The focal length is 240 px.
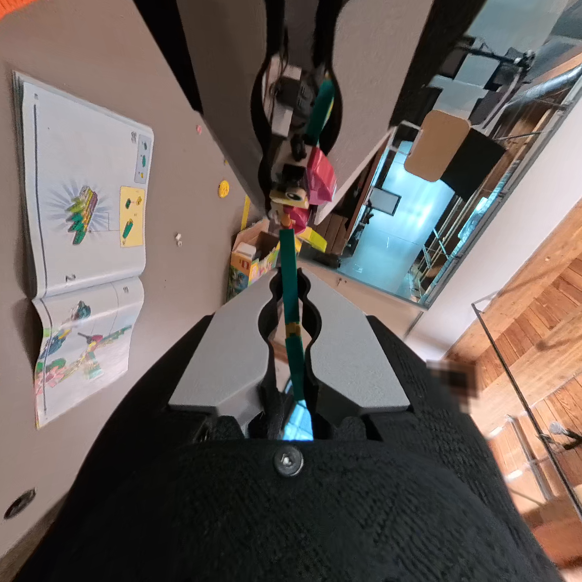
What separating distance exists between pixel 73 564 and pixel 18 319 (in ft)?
1.063

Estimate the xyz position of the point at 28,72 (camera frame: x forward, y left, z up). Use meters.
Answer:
(0.190, 0.205, 0.170)

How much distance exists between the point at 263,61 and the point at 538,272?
14.823 feet

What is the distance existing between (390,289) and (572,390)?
232.7 centimetres

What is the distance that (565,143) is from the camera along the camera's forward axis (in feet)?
8.784

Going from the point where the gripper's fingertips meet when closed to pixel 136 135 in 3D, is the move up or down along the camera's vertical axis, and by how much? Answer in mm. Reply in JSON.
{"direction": "up", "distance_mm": 167}

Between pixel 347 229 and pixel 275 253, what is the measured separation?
114.8 centimetres

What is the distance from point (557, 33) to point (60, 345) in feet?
17.842

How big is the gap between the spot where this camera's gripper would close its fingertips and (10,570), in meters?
2.408

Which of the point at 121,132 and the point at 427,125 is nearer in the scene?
the point at 121,132

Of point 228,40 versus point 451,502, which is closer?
point 451,502

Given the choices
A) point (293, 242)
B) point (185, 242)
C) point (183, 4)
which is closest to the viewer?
point (183, 4)

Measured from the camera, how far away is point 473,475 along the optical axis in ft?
0.168

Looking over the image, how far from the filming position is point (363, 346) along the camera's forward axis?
0.270 feet

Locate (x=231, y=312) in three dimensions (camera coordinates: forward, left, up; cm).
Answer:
(9.7, 2.4, -0.8)

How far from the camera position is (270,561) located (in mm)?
38

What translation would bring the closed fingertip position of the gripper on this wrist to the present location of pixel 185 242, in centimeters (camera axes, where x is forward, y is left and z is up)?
(29.0, 19.2, 7.4)

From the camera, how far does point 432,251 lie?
3.868m

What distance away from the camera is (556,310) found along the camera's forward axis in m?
2.966

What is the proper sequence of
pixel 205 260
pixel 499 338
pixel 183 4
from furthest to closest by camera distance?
pixel 499 338
pixel 205 260
pixel 183 4

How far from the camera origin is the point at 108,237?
298 mm

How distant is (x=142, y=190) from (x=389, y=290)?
4358 millimetres

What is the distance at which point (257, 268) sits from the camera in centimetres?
66.5

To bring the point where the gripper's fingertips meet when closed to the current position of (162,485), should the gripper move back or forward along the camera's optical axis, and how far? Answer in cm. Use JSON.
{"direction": "back", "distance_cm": 10.7}

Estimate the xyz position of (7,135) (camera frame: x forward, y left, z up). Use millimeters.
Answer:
(193, 225, 123)

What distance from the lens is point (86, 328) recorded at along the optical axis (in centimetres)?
31.2

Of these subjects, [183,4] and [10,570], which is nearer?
[183,4]
